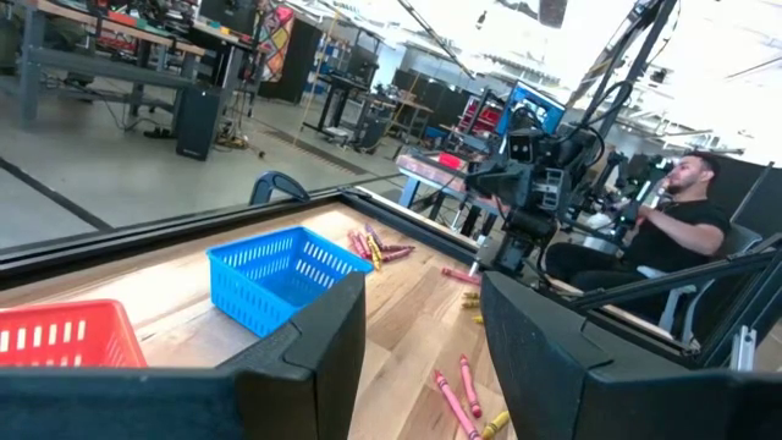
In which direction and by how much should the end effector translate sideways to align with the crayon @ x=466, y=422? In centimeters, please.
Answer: Right by 5.5cm
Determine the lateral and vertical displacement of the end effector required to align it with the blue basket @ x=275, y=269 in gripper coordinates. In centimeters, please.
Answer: Left by 15.0cm; down by 15.4cm
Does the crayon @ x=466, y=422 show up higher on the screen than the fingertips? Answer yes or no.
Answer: No
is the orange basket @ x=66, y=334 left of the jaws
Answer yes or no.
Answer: Yes
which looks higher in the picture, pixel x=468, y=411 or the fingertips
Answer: The fingertips
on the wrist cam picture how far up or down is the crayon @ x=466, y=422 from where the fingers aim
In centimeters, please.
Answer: Down by 23.4cm
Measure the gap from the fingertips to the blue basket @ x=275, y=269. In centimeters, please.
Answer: 38.7cm
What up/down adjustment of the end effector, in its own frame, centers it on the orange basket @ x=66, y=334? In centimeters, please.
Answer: Down by 9.4cm
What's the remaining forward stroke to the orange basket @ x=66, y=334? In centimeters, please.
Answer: 11.0cm
